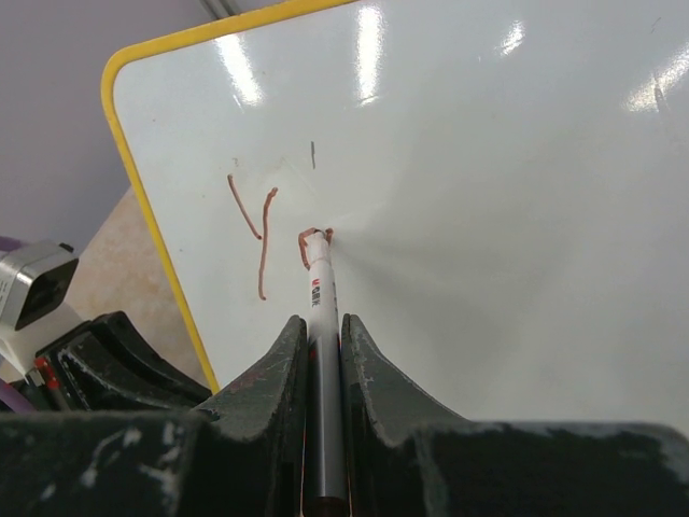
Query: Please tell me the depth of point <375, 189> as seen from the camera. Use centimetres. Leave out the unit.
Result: 19
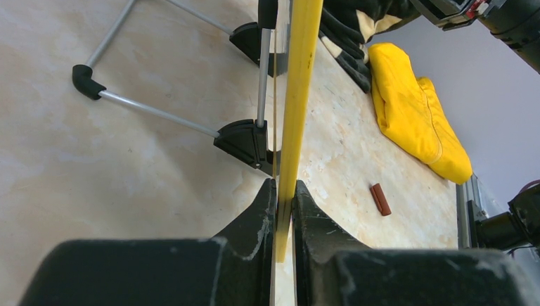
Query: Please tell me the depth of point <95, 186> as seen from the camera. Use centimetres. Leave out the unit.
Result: 18
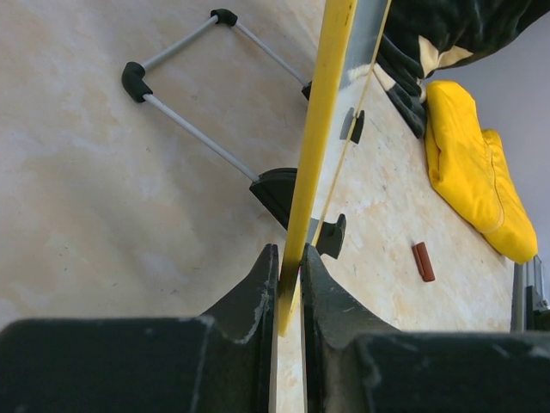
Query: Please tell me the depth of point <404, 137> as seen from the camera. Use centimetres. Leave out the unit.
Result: 52
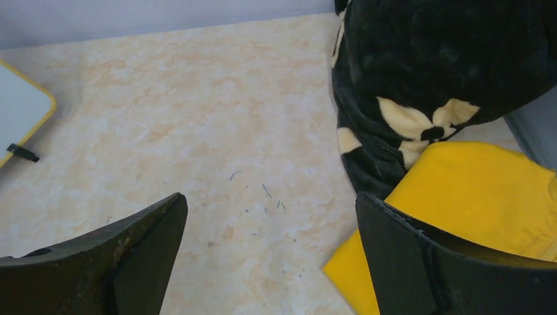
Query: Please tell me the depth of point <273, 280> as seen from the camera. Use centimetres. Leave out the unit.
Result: 35
